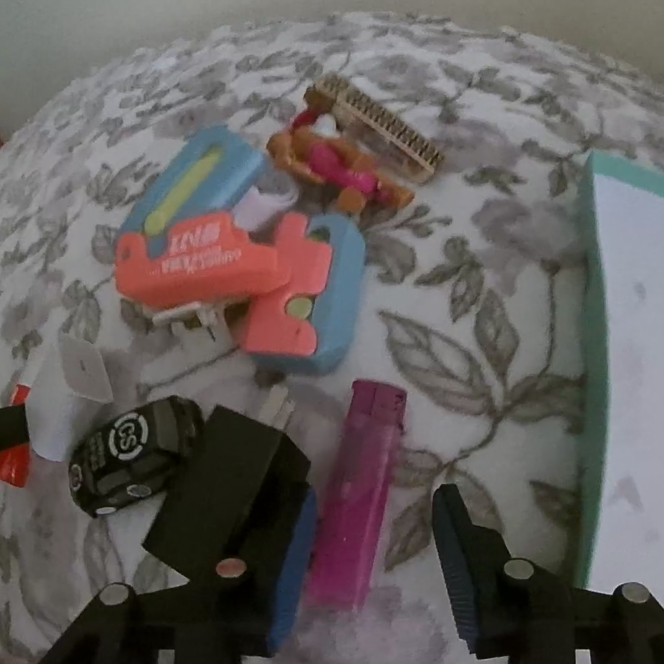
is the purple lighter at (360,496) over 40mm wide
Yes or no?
No.
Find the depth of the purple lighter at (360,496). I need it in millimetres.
128mm.
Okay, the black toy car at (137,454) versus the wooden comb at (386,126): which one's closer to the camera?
The black toy car.
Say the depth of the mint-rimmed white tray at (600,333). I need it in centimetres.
12.6cm.
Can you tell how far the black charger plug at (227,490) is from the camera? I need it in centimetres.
10.3cm.
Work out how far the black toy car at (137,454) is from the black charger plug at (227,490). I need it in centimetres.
4.6cm.
